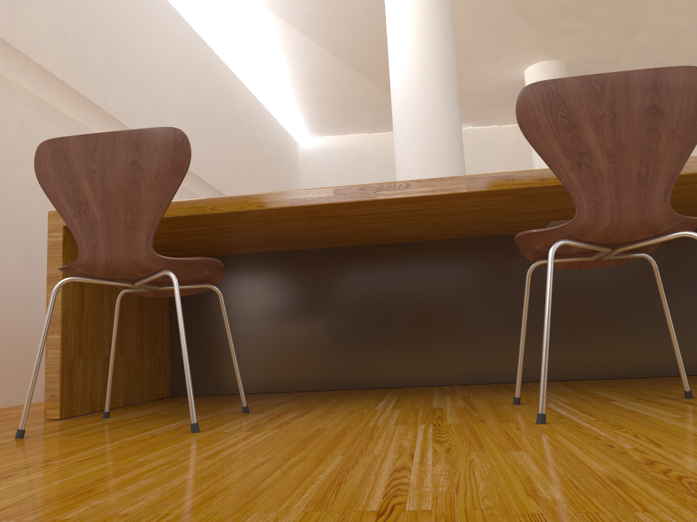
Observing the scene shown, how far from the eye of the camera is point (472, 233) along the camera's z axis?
88.4 inches

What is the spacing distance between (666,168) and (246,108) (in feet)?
16.6

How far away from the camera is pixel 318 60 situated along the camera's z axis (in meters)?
6.10

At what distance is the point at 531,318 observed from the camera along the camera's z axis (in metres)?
2.26

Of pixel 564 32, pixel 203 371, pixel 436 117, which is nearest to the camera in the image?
pixel 203 371

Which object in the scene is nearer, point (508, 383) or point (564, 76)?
point (508, 383)

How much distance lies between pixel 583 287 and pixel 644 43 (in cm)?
487

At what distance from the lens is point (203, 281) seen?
166cm

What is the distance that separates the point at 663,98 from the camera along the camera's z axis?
1.21 metres

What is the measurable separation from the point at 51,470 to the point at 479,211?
4.48ft

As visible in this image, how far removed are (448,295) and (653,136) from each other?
1.19m

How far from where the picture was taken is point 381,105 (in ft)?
23.8

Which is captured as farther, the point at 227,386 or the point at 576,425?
the point at 227,386

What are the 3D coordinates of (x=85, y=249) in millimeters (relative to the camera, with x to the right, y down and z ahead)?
(-617, -26, 1416)

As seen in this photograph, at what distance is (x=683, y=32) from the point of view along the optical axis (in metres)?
5.82

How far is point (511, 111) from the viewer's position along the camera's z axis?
24.7 ft

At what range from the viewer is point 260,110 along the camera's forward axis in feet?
20.8

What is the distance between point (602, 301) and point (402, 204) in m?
0.99

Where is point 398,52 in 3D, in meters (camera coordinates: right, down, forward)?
(0.31, -1.29, 3.73)

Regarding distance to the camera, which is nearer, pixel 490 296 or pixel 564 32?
pixel 490 296

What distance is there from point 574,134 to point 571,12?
16.0ft

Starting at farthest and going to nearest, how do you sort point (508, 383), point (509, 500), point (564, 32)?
point (564, 32) → point (508, 383) → point (509, 500)

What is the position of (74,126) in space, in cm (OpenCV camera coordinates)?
(-149, -73, 329)
